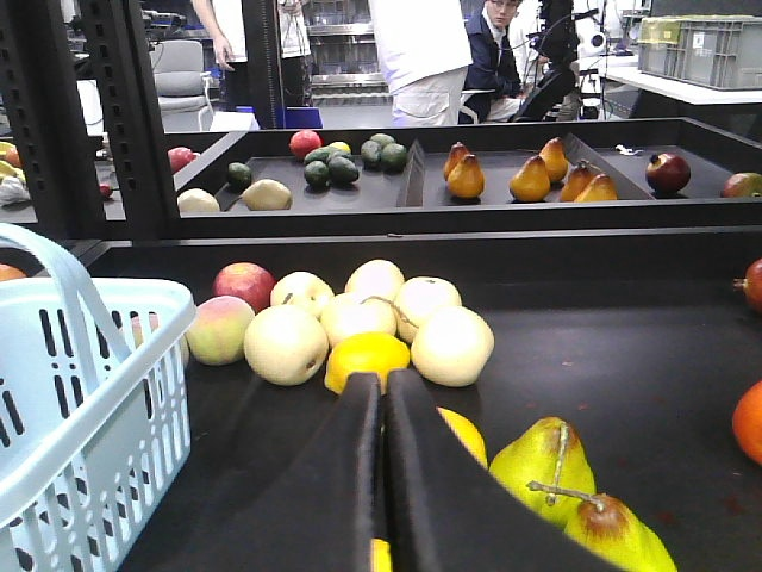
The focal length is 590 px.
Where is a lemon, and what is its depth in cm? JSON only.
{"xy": [376, 352], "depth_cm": 57.7}
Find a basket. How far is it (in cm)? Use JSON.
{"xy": [97, 431], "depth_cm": 36.7}
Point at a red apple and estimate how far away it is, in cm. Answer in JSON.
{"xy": [668, 172], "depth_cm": 113.3}
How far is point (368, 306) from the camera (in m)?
0.640
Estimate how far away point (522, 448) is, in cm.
42.2
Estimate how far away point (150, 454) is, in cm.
44.6
